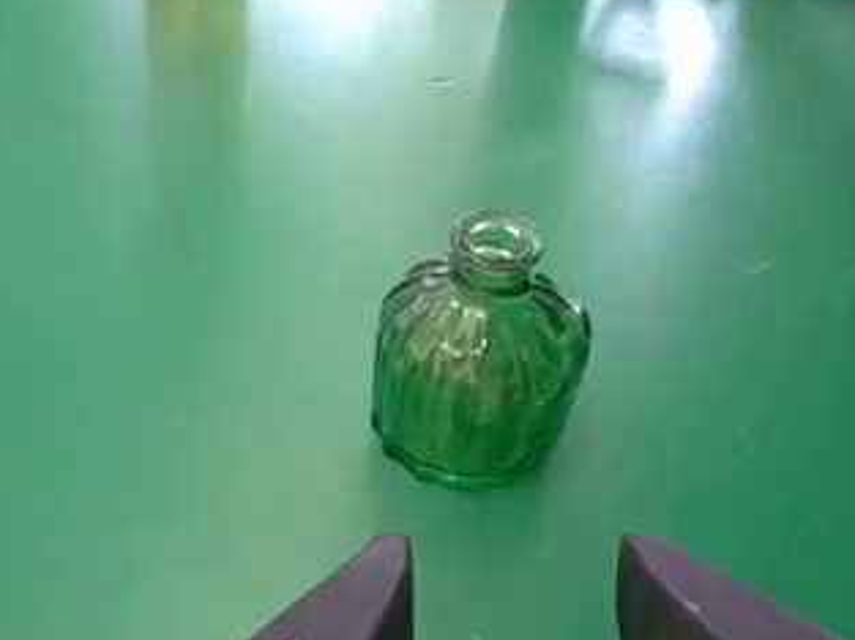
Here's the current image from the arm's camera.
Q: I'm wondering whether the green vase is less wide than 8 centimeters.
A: Yep.
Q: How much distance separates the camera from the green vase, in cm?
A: The camera is 26.1 centimeters from the green vase.
